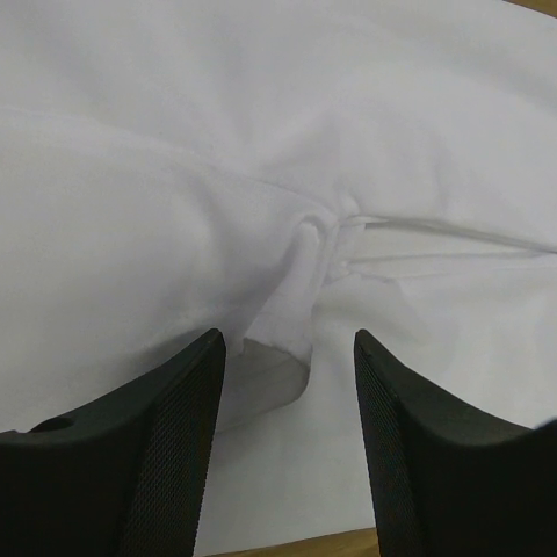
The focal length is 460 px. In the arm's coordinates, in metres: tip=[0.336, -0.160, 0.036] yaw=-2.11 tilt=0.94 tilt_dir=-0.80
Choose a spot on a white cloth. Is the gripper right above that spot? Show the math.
White cloth: at (438, 174)
Going straight down, the gripper lands at: (272, 336)
Gap right in the image ≈ 0.073 m
Gap up in the image ≈ 0.066 m
Image right, in the arm's axes = (cos(yaw), sin(yaw)) = (cos(-2.11), sin(-2.11)) = (-0.513, -0.858)
Image up, in the arm's axes = (-sin(yaw), cos(yaw)) = (0.858, -0.513)
Move = gap right × image right + gap up × image up = 0.073 × (-0.513, -0.858) + 0.066 × (0.858, -0.513) = (0.019, -0.096) m
Goal = tip + move = (0.336, -0.160) + (0.019, -0.096) = (0.355, -0.256) m
Distance to move = √(0.019² + (-0.096)²) = 0.098 m
Lined up (within 0.02 m)? 0.098 ≥ 0.02, so no
